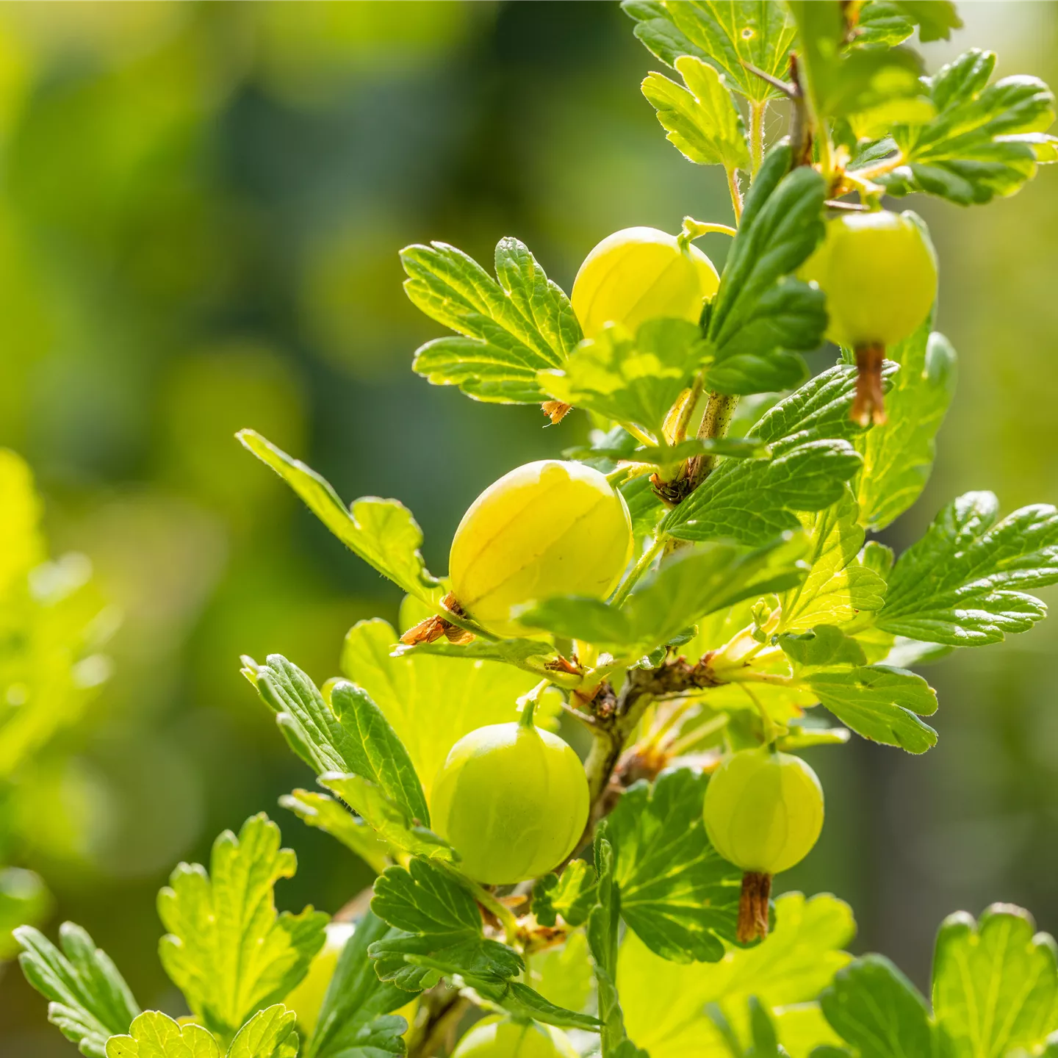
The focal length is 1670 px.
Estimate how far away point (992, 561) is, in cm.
20.3
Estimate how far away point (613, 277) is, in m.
0.189
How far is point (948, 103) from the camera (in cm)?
17.6
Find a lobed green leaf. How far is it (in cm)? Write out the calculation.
Location: (236, 928)
Edges: (221, 1038), (253, 815)
Size in pixels = sqrt((253 - 221)**2 + (1038 - 815)**2) = 225 px
Real size ~ 2.9 cm
Depth = focal length * real size / size in pixels = 1670 * 2.9 / 225 = 21.5 cm
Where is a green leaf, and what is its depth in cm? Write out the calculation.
Location: (675, 595)
Edges: (523, 622), (802, 555)
Size in pixels = sqrt((802 - 523)**2 + (622 - 555)**2) = 287 px
Real size ~ 2.8 cm
Depth = focal length * real size / size in pixels = 1670 * 2.8 / 287 = 16.3 cm
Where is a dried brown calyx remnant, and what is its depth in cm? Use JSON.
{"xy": [868, 385], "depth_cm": 17.3}
